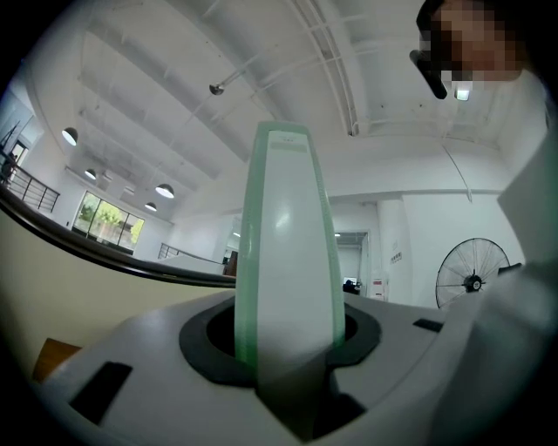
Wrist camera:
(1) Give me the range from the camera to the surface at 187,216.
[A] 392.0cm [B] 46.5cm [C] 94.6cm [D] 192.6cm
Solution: A
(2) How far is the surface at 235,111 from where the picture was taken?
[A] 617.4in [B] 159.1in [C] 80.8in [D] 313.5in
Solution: C
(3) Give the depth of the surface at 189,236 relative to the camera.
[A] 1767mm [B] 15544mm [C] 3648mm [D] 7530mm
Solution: C
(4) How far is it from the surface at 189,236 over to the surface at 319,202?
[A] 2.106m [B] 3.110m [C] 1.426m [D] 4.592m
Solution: D
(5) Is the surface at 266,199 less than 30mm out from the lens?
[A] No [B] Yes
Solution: A
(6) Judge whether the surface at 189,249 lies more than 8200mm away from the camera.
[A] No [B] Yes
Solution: A
